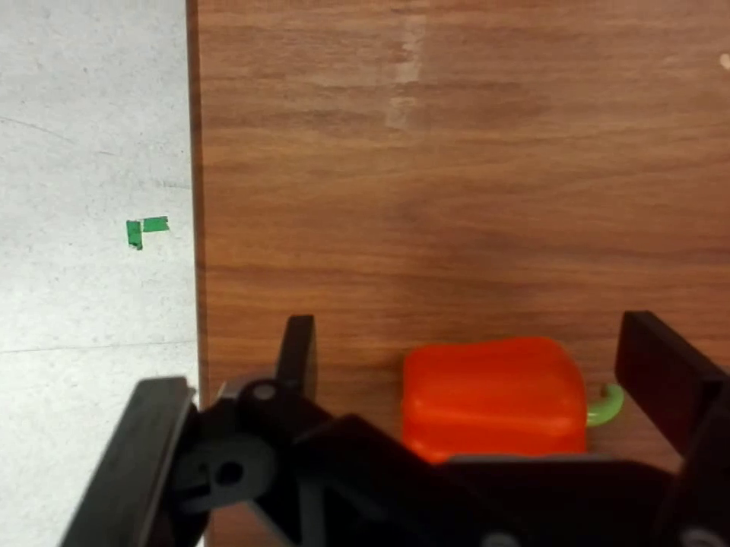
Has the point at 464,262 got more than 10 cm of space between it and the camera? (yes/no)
Yes.
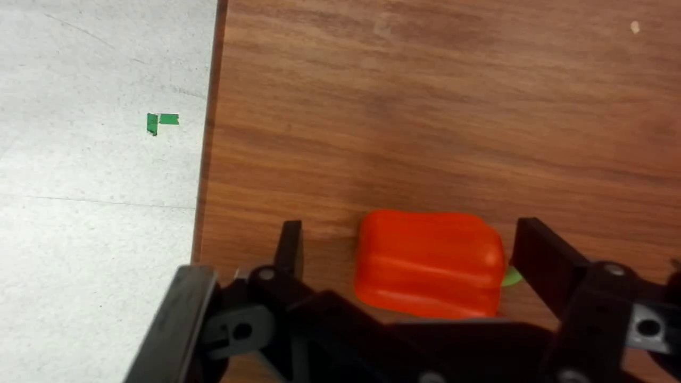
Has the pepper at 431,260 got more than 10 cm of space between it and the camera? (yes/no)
Yes.
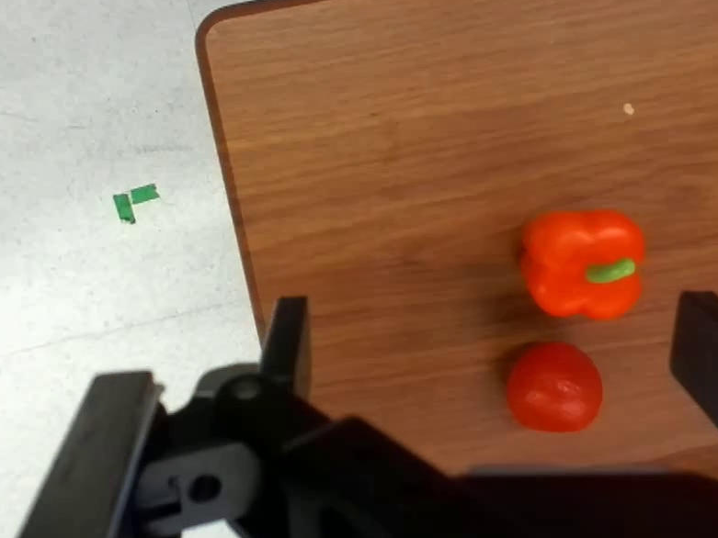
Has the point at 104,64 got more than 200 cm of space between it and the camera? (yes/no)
No.
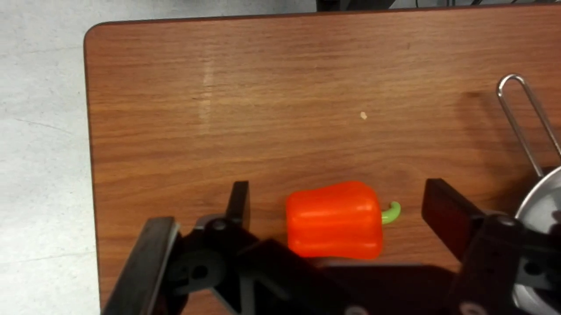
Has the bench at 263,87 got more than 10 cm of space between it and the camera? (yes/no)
Yes.
